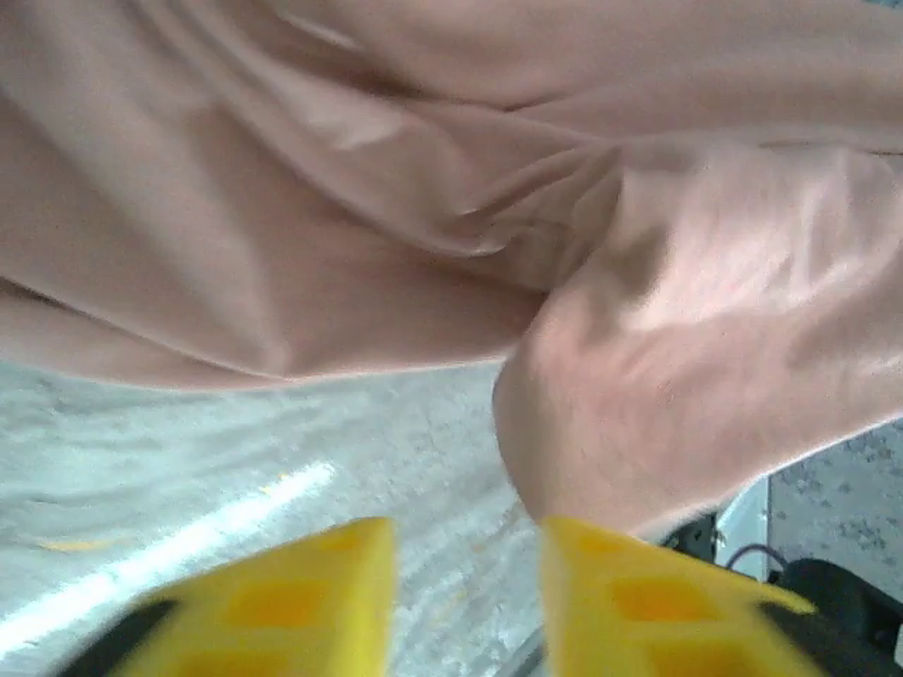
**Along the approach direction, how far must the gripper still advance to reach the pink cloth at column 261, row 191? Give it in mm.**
83mm

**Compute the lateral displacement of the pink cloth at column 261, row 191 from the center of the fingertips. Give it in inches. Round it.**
Left: 2in

